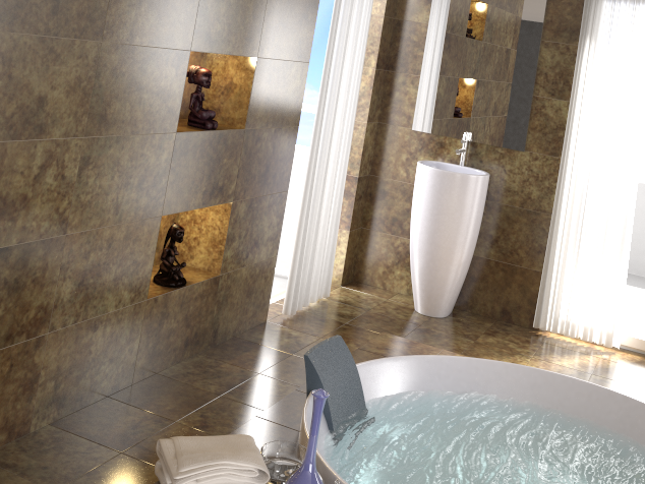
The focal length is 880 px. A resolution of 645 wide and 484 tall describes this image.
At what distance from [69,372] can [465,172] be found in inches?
115

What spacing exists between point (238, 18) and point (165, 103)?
62cm

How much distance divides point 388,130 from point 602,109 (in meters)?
1.44

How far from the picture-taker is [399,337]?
15.8 ft

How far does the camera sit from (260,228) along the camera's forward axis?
4809 millimetres

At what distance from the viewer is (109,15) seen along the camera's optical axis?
3.25 meters

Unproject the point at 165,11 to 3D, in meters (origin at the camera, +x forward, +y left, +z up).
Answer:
(3.54, 0.65, 0.92)

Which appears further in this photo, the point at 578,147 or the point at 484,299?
the point at 484,299

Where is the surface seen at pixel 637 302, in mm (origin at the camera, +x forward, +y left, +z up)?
(6951, -2397, -458)

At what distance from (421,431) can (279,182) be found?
62.7 inches

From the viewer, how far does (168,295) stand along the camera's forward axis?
4163mm

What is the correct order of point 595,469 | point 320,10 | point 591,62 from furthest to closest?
point 320,10, point 591,62, point 595,469

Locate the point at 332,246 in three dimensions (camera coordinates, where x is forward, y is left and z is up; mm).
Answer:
(5605, -60, -21)

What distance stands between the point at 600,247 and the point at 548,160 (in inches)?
23.6

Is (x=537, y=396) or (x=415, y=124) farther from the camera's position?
(x=415, y=124)

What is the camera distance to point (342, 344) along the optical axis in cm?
400

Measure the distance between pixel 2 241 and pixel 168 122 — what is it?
35.9 inches

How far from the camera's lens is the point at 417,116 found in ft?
19.2

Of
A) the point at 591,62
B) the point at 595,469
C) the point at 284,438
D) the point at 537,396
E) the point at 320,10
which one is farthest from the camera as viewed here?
the point at 320,10

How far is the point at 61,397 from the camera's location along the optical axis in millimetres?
3673

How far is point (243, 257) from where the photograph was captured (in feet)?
15.5

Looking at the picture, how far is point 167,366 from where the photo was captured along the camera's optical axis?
4316 millimetres

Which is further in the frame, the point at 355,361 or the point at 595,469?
the point at 355,361
